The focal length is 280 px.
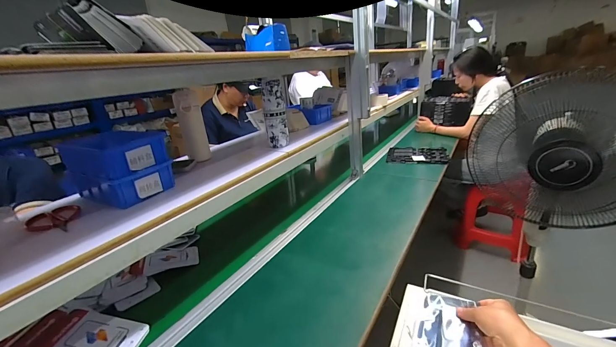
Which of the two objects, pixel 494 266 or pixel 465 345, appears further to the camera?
pixel 494 266

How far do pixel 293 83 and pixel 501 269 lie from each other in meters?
1.677

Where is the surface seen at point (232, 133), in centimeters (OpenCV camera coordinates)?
(-42.8, -22.5, 159.0)

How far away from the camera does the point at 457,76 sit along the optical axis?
1522 millimetres

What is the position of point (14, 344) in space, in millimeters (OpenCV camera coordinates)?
(-505, 293, 481)

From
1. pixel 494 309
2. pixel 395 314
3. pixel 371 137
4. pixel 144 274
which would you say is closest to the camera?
pixel 494 309

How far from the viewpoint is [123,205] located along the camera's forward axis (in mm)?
533

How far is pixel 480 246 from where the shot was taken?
168.9 centimetres

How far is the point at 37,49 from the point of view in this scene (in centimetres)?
35.9

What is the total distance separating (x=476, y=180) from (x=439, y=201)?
0.260 m

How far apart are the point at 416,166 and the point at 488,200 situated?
0.840 meters

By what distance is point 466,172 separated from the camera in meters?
1.603

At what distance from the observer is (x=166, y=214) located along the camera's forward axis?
528mm

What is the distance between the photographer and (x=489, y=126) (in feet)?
5.166

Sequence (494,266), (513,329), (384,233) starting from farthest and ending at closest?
(494,266) → (384,233) → (513,329)

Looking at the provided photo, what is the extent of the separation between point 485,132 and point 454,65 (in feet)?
1.409

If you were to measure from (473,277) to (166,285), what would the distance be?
141.2 cm

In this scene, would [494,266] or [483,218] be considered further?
[483,218]

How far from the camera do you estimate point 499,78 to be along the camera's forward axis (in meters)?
1.418

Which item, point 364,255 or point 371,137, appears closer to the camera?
point 364,255

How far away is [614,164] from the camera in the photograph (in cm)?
67.9

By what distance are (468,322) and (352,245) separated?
0.299 meters

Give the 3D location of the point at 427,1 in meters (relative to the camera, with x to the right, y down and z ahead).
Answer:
(0.729, -1.046, 1.703)
